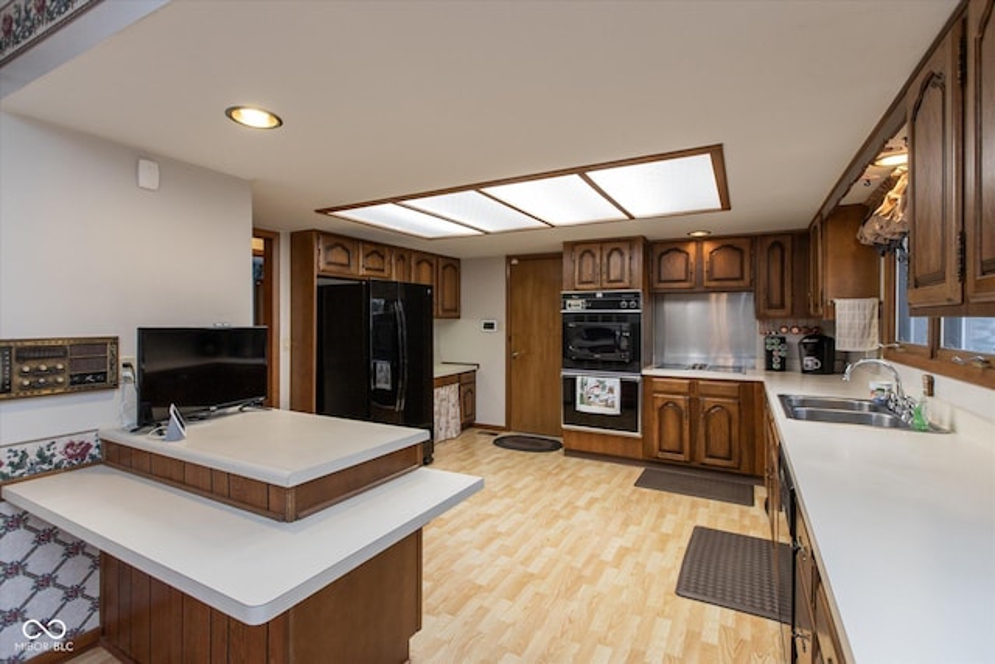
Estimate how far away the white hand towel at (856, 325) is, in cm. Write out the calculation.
Opposite edges: (856, 298), (856, 352)
True size ≈ 33.1 cm
Size in pixels = 352 - 298 = 54 px
Focal length ≈ 470 px
Depth = focal length · true size / size in pixels = 470 · 33.1 / 54 = 288.1 cm
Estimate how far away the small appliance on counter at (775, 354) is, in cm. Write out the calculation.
Opposite edges: (775, 333), (775, 371)
True size ≈ 33.8 cm
Size in pixels = 371 - 333 = 38 px
Depth = focal length · true size / size in pixels = 470 · 33.8 / 38 = 418.1 cm
